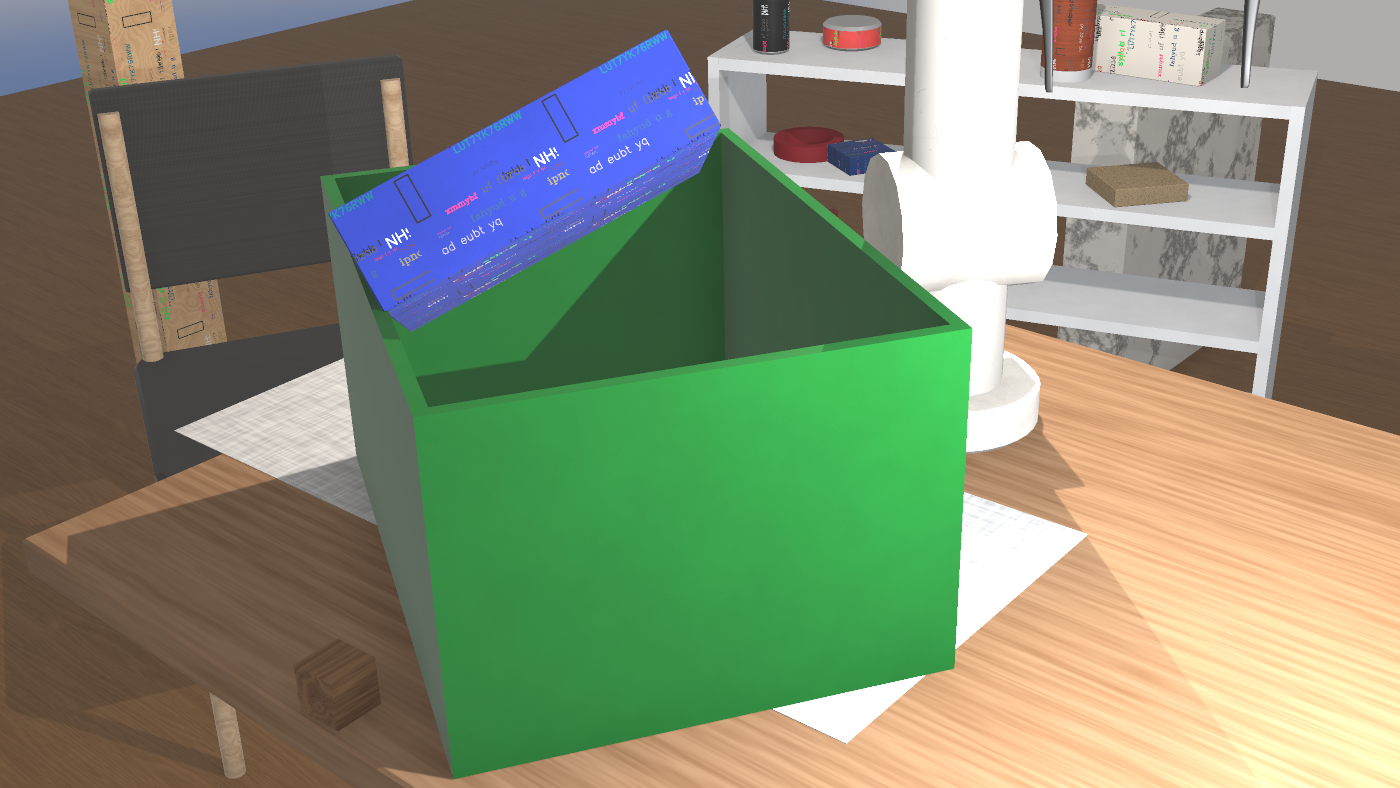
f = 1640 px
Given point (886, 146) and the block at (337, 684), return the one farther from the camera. point (886, 146)
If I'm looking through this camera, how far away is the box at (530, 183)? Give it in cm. about 92.6 cm
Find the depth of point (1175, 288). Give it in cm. about 237.9 cm
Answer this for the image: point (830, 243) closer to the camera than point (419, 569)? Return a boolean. false
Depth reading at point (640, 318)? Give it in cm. about 125.4 cm
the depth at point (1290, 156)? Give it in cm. about 208.8 cm
